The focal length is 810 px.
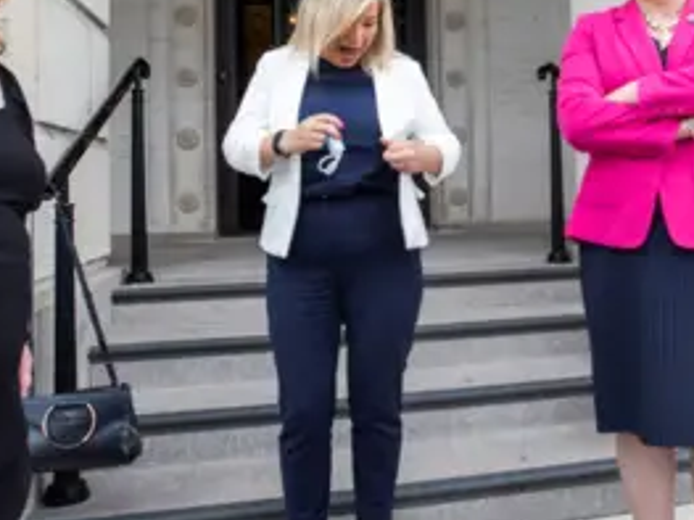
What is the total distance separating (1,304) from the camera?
4.25 feet

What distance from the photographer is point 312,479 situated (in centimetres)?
242

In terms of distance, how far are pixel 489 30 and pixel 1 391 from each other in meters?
6.40

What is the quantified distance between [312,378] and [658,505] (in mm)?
997

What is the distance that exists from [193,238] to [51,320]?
3.63 meters

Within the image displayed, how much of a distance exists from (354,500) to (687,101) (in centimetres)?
166

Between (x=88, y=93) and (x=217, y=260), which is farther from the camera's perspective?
(x=217, y=260)

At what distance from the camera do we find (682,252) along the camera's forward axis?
190cm

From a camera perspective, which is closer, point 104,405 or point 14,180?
point 14,180

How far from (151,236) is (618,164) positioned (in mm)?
5270

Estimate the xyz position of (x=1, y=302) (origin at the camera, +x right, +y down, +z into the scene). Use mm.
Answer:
(-490, 57, 1297)

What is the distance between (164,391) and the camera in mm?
3475

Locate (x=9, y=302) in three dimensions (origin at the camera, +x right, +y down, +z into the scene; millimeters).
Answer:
(-486, 58, 1313)

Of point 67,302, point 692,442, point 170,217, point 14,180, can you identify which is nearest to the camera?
point 14,180

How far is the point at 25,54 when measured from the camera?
9.94 ft

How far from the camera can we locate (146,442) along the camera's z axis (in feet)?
10.6

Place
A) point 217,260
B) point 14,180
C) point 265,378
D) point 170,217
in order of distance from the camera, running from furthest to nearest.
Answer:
point 170,217 > point 217,260 > point 265,378 > point 14,180

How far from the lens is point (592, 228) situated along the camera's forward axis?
6.70 feet

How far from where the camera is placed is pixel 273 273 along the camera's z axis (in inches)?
94.5

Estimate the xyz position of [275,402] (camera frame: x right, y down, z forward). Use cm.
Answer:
(-25, 55, 329)

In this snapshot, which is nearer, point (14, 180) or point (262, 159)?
point (14, 180)

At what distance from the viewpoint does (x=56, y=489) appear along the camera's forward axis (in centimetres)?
295

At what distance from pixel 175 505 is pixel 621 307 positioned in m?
1.69
